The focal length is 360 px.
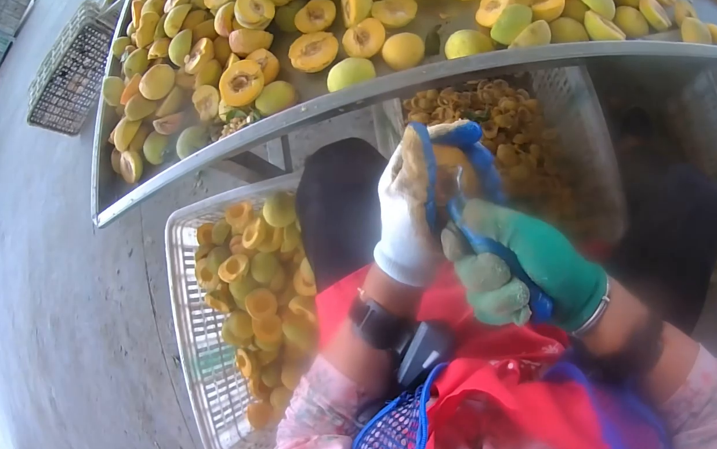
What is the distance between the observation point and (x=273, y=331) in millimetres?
657

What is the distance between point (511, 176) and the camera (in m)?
0.602

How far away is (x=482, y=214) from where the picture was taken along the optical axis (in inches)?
9.93

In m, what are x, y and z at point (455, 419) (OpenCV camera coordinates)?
(0.065, 0.136, 0.215)

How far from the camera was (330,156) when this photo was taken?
16.72 inches

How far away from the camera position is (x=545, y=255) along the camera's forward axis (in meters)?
0.231

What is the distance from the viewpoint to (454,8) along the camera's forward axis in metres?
0.434

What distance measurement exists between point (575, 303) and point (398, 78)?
0.946 ft

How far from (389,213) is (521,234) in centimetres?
11.0

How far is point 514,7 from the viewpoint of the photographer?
13.38 inches

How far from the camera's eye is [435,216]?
28.1 cm

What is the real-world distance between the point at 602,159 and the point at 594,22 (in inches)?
9.26

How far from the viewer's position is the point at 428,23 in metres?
0.446

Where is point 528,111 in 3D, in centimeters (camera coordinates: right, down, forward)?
(35.7, -26.0, 69.0)

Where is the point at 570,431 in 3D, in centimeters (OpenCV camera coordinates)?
(12.9, 12.8, 16.6)

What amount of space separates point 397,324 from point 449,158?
0.504 feet

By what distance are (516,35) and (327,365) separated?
41.6 cm

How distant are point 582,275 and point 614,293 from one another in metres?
0.037
